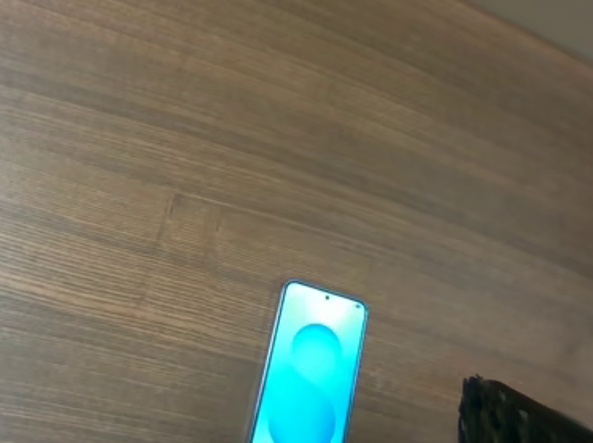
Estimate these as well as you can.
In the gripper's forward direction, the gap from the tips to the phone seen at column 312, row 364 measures 8.7 in.
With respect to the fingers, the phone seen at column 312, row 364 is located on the right.
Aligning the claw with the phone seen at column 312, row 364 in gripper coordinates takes 2.4 in right and 7.4 in down.
